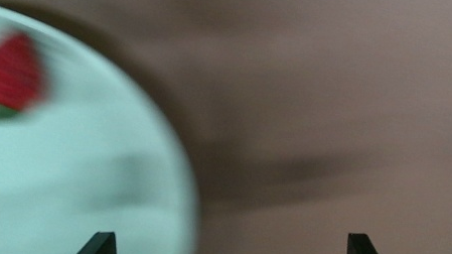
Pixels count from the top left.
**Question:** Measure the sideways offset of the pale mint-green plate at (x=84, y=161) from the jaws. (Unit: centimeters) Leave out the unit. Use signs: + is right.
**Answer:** -7.5

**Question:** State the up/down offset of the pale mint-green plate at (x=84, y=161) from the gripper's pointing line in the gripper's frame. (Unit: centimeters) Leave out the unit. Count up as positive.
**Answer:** +2.6

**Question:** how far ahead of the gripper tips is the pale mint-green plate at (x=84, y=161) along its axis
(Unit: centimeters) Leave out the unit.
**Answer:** 2.9

